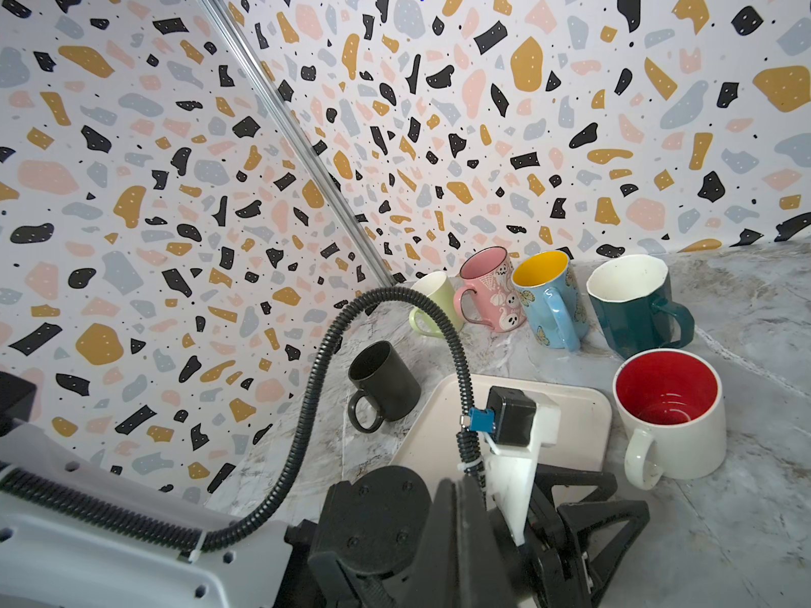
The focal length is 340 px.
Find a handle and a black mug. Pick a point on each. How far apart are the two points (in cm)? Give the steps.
Handle: pixel (634, 461), depth ≈ 28.9 cm
Black mug: pixel (381, 376), depth ≈ 51.6 cm
Offset in the image plane ≈ 26.5 cm
Depth offset = 51.6 − 28.9 = 22.7 cm
Distance = √(offset in the image plane² + depth offset²) = √(26.5² + 22.7²) = 34.9 cm
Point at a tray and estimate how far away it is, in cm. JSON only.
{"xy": [429, 448], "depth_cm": 47.7}
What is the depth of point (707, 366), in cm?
30.1
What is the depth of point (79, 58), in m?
0.591
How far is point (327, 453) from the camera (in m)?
0.577
